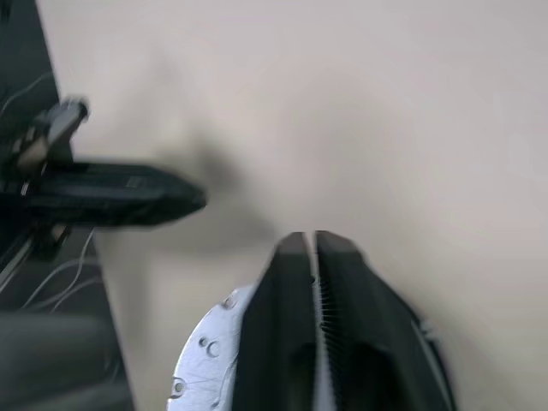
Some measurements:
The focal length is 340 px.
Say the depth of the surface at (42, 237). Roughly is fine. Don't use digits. Six inches.
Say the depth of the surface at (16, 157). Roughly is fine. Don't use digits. Five inches.
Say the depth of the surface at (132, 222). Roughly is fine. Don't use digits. Six inches.
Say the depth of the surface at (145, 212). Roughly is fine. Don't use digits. Six inches.
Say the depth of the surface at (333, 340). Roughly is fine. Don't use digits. Three inches.
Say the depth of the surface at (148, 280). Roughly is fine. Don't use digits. Seven inches.
